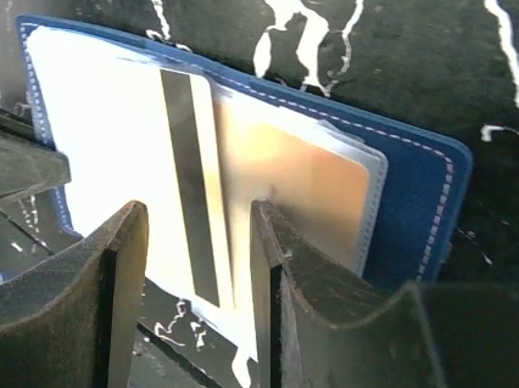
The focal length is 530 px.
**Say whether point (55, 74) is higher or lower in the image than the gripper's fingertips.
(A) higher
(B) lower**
A

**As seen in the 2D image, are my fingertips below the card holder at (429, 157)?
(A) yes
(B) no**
A

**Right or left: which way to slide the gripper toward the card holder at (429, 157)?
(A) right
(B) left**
A

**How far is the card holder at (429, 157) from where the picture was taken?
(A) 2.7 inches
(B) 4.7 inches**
B

